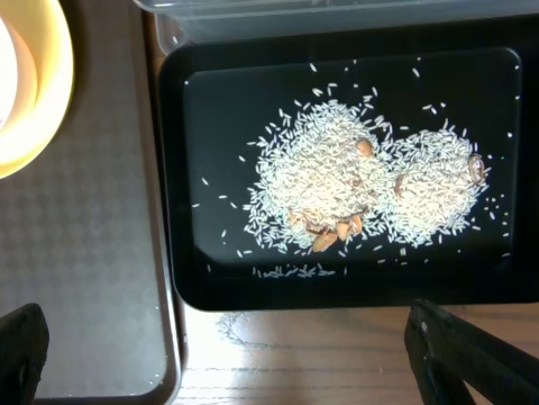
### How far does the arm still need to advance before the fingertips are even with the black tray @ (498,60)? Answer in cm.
21.1 cm

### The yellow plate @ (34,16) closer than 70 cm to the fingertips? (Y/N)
Y

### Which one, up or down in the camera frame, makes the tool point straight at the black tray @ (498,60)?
Up

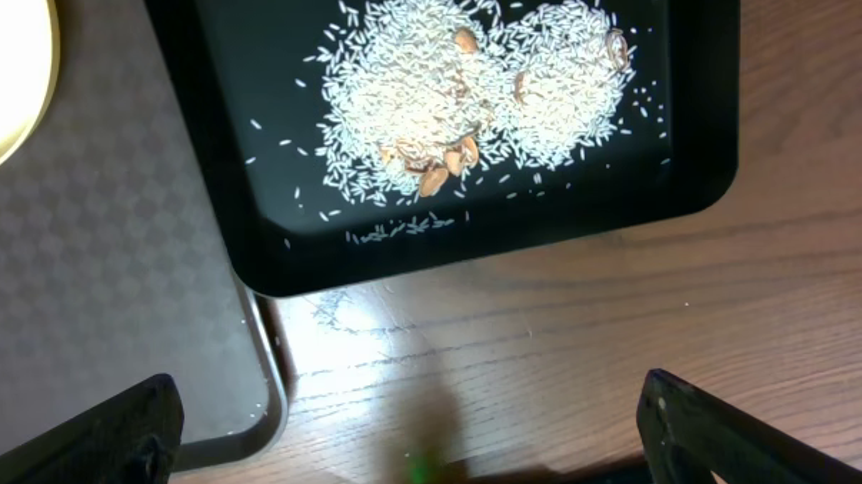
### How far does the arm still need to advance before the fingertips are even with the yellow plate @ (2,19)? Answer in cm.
18.8 cm

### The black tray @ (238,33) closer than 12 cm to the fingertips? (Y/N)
N

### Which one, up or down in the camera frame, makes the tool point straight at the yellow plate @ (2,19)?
Up

